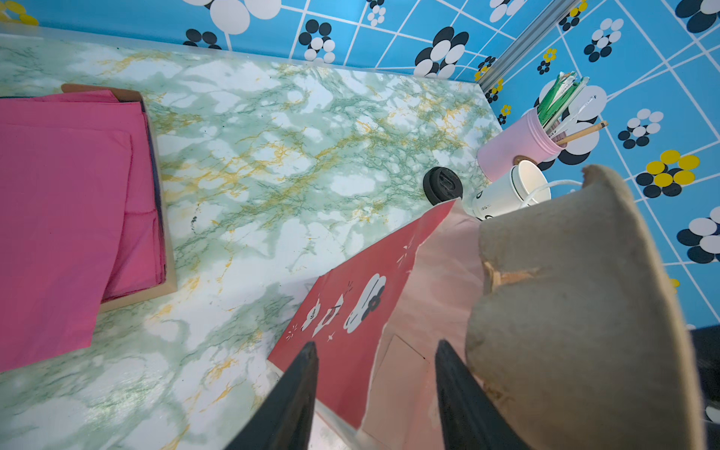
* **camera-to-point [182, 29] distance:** 39.0 cm
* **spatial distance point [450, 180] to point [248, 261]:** 38.7 cm
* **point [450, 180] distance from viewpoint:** 51.5 cm
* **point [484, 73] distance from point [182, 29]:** 76.9 cm
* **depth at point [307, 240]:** 36.4 cm
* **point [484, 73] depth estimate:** 79.2 cm
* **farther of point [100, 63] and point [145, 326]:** point [100, 63]
